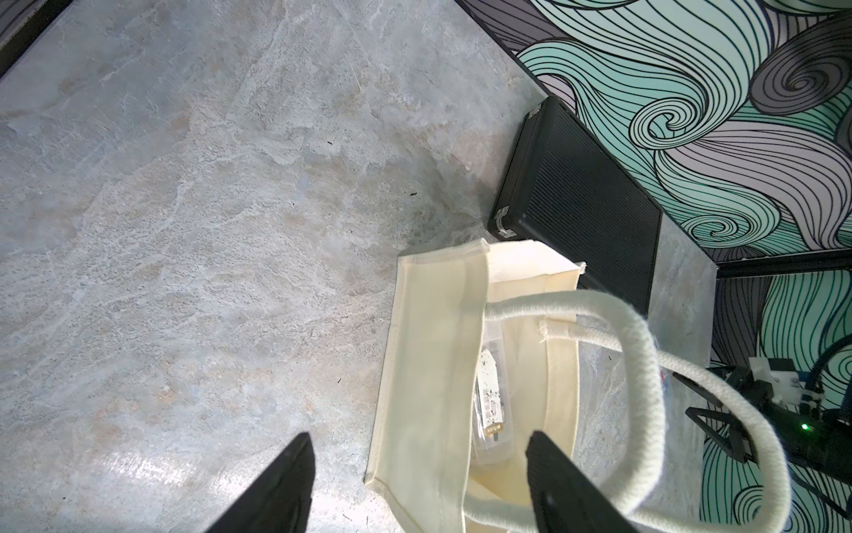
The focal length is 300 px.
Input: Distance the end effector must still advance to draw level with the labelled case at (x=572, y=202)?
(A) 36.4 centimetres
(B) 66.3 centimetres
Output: (A) 36.4 centimetres
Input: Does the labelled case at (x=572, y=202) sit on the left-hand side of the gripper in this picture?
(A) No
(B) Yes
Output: (A) No
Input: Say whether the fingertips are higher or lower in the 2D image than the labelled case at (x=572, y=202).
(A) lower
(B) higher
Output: (A) lower
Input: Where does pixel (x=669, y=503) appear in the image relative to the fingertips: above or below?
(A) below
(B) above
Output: (A) below
